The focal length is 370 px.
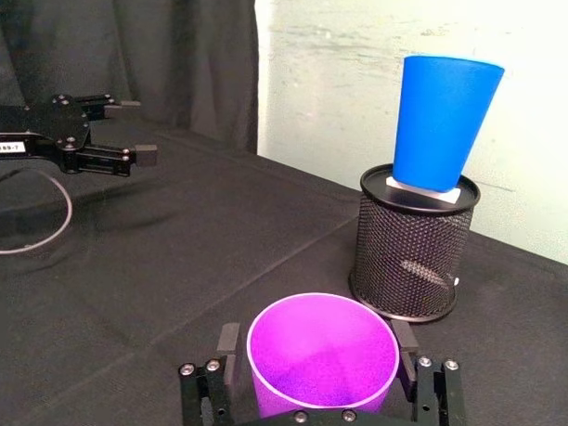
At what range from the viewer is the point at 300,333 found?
0.167m

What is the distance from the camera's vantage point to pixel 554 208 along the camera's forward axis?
0.602 m

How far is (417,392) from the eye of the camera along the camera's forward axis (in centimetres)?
12.8

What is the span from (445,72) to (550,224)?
21.49 inches

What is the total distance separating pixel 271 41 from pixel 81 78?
17.19 inches

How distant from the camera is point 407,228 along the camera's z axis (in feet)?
0.791

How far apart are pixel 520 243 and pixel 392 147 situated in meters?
0.303

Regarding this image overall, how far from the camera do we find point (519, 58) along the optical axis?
1.866 ft

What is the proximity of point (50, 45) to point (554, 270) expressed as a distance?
2.723ft

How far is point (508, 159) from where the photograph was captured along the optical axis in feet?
2.051

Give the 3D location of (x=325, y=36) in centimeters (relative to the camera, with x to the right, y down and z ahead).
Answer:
(9.0, -38.3, 79.1)

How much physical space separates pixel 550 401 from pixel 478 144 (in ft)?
1.730

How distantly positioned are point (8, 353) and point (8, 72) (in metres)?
0.588

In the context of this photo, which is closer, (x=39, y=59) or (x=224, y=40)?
(x=39, y=59)

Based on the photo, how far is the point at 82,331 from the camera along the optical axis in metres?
0.257

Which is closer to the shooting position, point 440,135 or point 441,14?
point 440,135

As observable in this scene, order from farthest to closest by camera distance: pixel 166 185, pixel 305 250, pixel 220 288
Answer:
pixel 166 185, pixel 305 250, pixel 220 288

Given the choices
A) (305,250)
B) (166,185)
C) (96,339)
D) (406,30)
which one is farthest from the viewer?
(406,30)

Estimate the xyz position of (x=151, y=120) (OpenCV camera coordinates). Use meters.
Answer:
(-0.298, -0.210, 0.827)

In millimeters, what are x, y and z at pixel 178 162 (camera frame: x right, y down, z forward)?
(-166, -79, 579)

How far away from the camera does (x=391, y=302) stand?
10.80 inches

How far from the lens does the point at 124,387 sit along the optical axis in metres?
0.219

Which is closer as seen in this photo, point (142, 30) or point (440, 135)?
point (440, 135)
